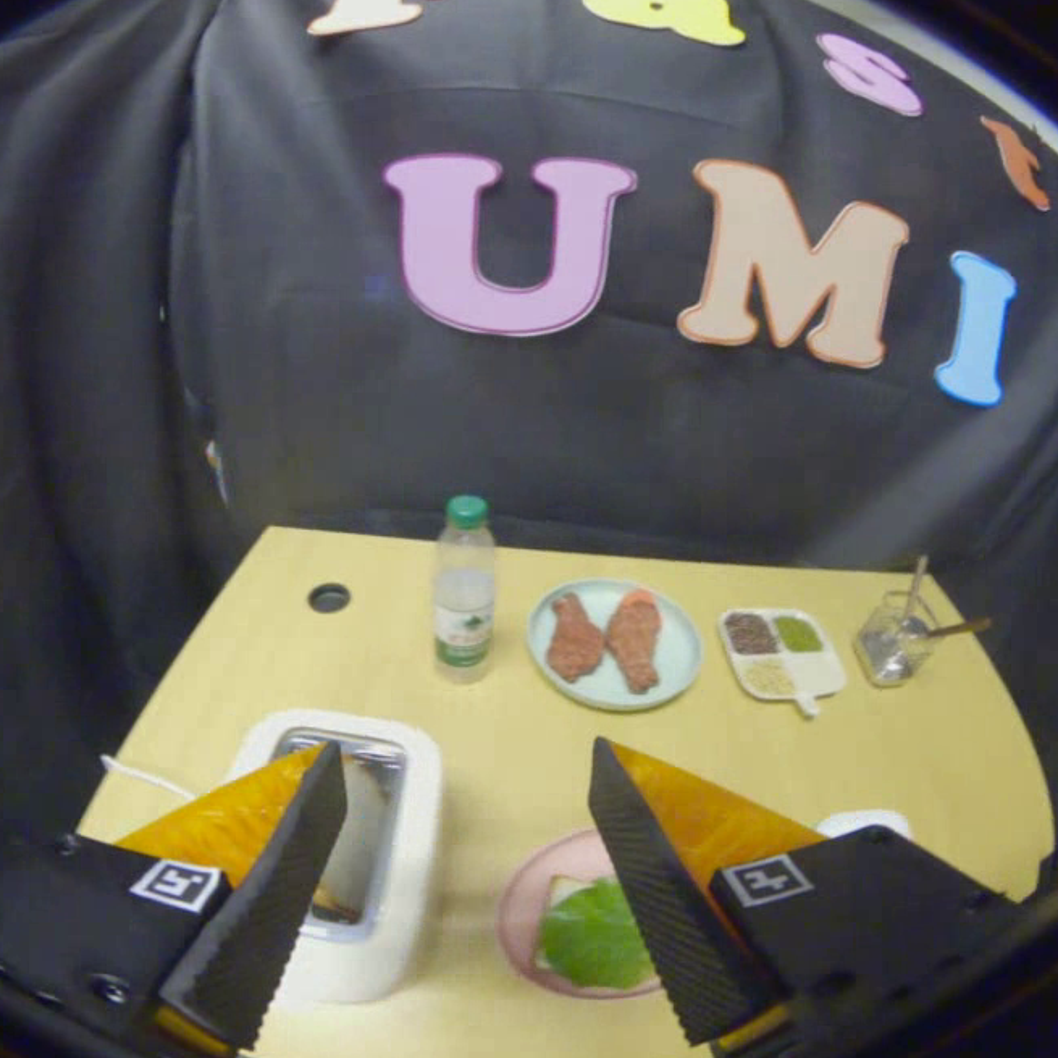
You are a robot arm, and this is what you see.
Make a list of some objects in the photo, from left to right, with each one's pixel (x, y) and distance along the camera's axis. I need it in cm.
1. white divided dish: [382, 871], 22.1 cm
2. colored letter: [440, 194], 56.6 cm
3. plastic bottle: [464, 580], 46.2 cm
4. brown meat piece: [575, 648], 57.1 cm
5. pink plate: [582, 855], 34.7 cm
6. brown meat piece: [632, 633], 58.9 cm
7. light blue plate: [679, 658], 56.7 cm
8. colored letter: [759, 236], 53.2 cm
9. white divided dish: [813, 675], 53.0 cm

